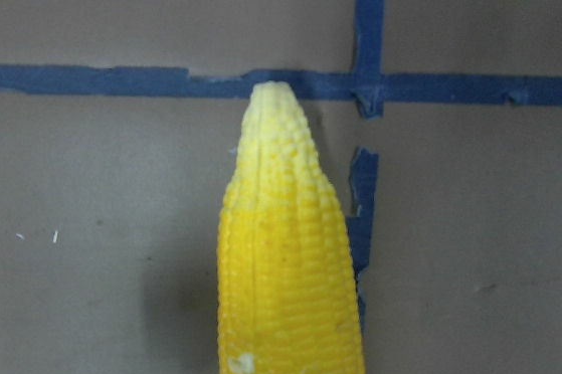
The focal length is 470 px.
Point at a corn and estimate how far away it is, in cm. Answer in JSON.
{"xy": [291, 354], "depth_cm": 12.5}
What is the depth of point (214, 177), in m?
0.156
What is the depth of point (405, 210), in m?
0.159
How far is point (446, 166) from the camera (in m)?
0.155
